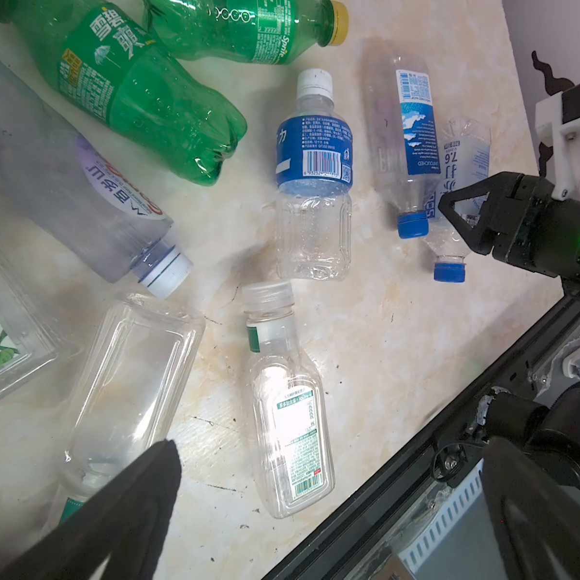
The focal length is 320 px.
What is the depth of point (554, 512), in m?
0.07
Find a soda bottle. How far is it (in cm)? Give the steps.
Pixel: (105, 63)
Opposite edges: (83, 108), (142, 28)
Apparent size = √((142 - 83)² + (108 - 28)²) = 99 px
Actual size ≈ 5.7 cm
Distance from the camera = focal length × actual size / apparent size = 320 × 5.7 / 99 = 18.4 cm
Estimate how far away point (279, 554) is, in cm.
29.7
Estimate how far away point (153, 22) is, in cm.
21.3
